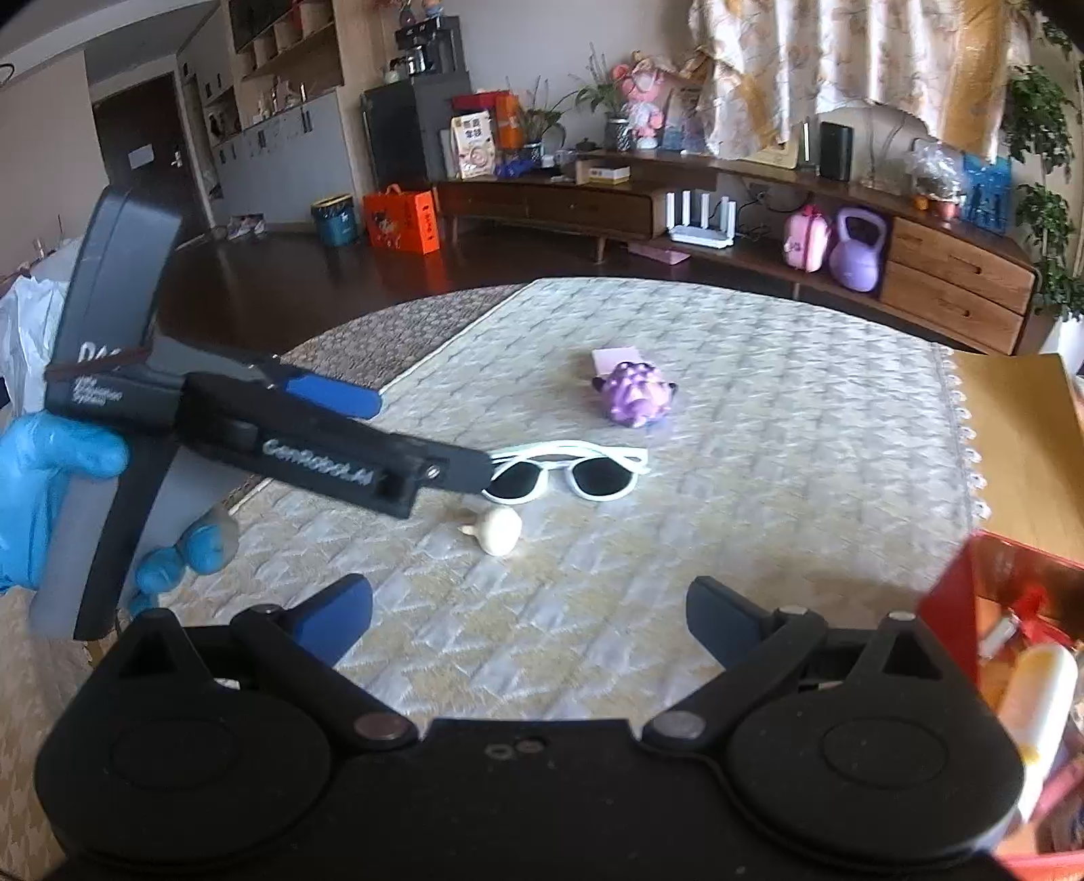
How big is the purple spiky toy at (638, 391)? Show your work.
Physical size ≈ 4.9 cm
Edges: (605, 408), (662, 380)
Size in pixels = √((662 - 605)² + (408 - 380)²) = 64 px
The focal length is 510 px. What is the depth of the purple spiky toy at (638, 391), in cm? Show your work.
Depth = focal length · physical size / size in pixels = 510 · 4.9 / 64 = 39.0 cm
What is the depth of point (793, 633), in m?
0.08
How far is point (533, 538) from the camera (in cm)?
31.5
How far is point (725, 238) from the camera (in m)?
1.61
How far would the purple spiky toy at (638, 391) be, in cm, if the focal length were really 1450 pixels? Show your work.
Depth = focal length · physical size / size in pixels = 1450 · 4.9 / 64 = 111.0 cm
